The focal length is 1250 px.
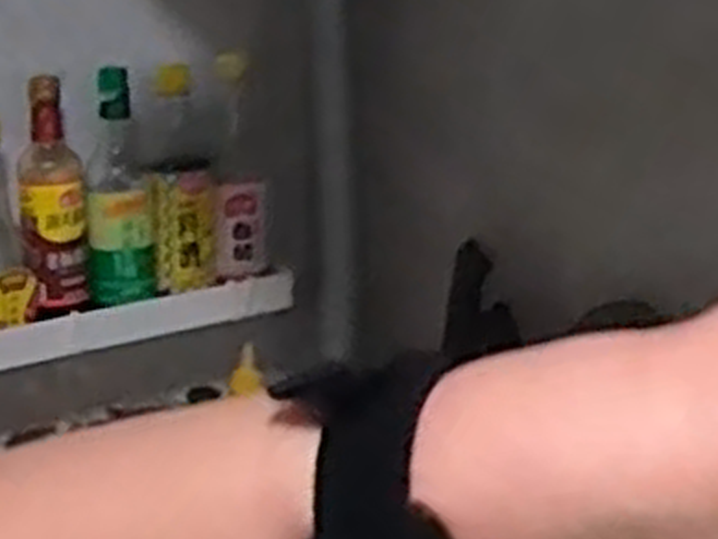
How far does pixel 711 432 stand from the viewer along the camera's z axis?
0.801 feet

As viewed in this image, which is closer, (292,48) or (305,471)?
(305,471)

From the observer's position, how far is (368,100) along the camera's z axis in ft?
4.231

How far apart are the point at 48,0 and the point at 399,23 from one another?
13.78 inches

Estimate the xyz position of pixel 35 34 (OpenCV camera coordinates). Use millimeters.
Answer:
(-321, -236, 1213)

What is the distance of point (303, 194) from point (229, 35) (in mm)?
186

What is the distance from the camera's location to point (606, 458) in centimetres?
25.0

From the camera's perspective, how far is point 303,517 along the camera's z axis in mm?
268

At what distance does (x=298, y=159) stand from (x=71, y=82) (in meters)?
0.274

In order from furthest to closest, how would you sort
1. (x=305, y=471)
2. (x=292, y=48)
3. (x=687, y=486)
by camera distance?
(x=292, y=48) > (x=305, y=471) > (x=687, y=486)

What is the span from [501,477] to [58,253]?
910mm

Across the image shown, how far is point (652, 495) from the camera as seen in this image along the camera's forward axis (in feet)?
0.804

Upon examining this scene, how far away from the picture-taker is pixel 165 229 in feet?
3.843

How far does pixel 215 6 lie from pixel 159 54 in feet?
0.250

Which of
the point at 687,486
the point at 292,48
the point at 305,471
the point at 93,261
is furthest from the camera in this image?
the point at 292,48

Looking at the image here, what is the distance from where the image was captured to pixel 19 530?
0.288m

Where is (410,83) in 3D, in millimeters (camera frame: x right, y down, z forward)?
(50, -186, 1276)

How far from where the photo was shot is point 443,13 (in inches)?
49.21

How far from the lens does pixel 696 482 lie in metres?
0.243

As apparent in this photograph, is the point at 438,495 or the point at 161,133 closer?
the point at 438,495

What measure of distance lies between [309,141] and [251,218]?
0.403 feet

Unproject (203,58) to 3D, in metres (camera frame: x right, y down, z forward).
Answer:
(-0.155, -0.214, 1.254)

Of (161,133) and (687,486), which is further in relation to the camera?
(161,133)
